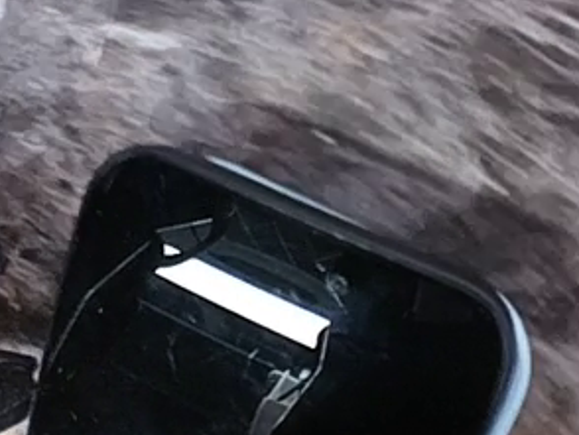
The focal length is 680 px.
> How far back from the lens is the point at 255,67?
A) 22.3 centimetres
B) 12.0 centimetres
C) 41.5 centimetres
B
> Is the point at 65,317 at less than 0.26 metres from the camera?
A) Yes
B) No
A
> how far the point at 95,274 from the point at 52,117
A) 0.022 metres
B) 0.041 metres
B
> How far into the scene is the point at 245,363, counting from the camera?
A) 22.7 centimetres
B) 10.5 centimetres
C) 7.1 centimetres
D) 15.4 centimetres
B
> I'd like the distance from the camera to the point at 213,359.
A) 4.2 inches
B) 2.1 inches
A
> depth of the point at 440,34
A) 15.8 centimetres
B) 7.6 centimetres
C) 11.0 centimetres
C
